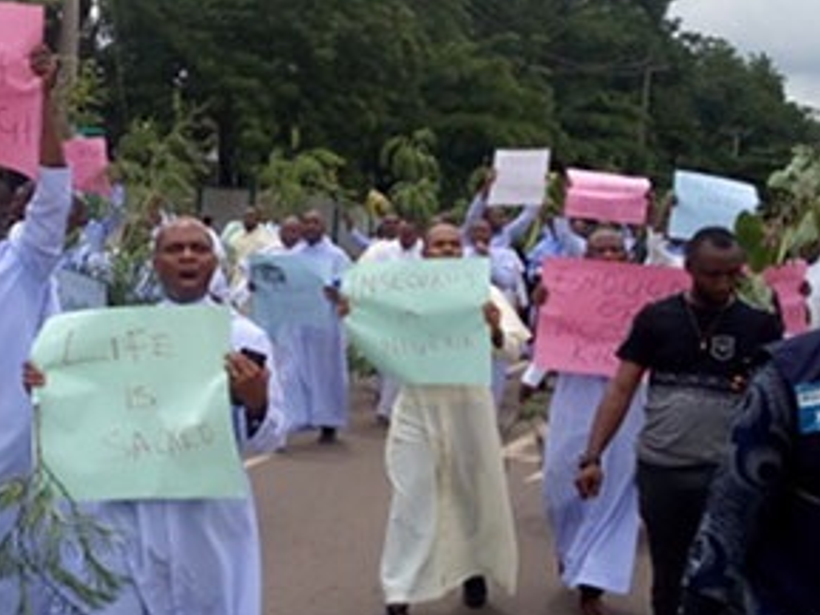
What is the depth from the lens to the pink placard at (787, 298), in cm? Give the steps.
Edges: (780, 264), (802, 331)
Actual span across the view ≈ 34.1 cm
Apparent span = √((802 - 780)² + (331 - 264)²) = 71 px
Focal length ≈ 1620 px
Depth = focal length · actual span / apparent span = 1620 · 34.1 / 71 = 778.1 cm
